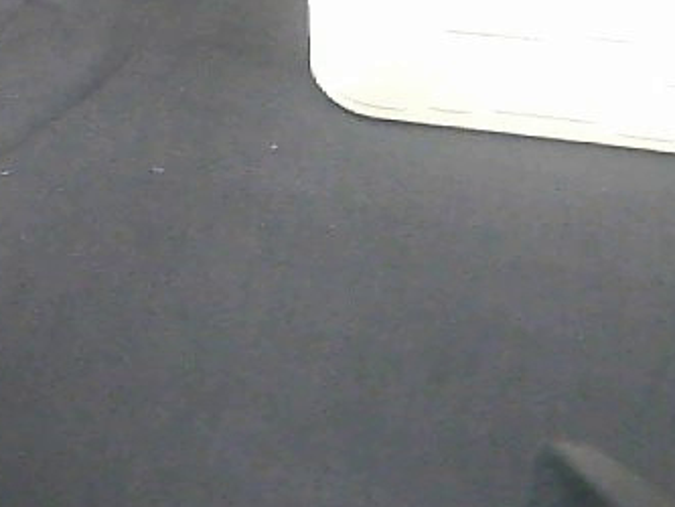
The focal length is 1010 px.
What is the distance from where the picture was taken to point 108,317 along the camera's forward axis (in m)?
0.366

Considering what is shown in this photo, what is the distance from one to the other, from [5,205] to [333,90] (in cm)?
14.2

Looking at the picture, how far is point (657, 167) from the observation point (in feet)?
1.395

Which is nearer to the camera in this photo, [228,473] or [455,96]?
[228,473]

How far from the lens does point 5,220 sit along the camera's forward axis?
0.386 metres

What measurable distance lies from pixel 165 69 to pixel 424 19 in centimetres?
12.4

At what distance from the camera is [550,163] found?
42.2 centimetres

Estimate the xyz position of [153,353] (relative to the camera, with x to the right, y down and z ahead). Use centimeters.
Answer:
(-6.6, 3.6, 36.0)

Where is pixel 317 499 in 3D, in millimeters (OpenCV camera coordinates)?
(-7, 81, 337)

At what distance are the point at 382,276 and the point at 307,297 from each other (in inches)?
1.18

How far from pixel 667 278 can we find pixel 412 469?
12.6cm

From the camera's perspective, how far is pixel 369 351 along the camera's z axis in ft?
1.207

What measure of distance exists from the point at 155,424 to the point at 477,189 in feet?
0.524

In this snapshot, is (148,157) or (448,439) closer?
(448,439)

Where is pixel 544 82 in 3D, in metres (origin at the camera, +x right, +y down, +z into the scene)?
(0.077, -0.065, 0.393)

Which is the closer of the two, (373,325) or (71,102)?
(373,325)

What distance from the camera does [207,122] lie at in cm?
42.0

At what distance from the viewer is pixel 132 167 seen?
40.5 centimetres

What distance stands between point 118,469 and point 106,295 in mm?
69

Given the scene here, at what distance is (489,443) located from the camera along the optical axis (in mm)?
353

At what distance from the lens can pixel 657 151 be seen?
42.8cm
